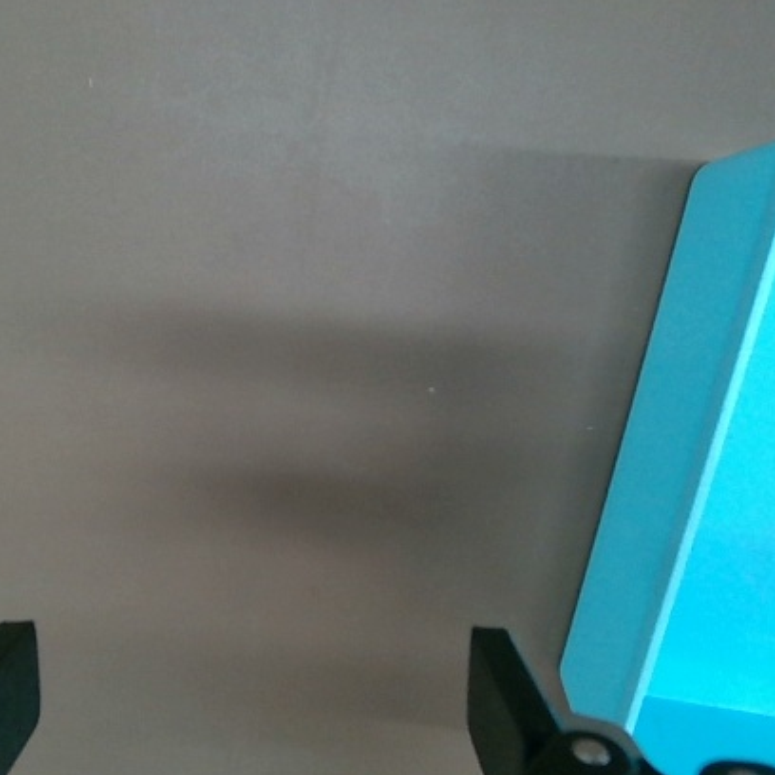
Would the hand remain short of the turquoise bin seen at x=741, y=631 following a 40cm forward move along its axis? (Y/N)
N.
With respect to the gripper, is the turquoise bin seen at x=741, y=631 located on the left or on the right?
right
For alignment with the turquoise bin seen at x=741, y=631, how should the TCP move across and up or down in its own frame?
26.2cm to the right, 11.4cm down.
